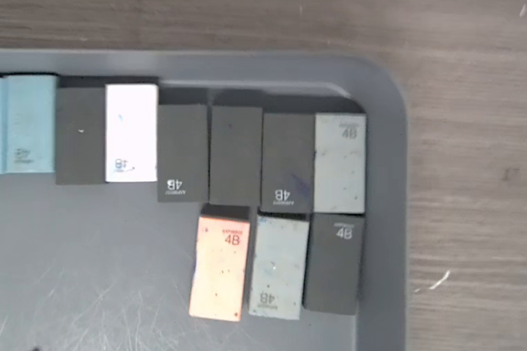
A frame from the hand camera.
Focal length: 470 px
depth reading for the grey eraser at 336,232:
22 centimetres
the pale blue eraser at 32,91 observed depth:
23 centimetres
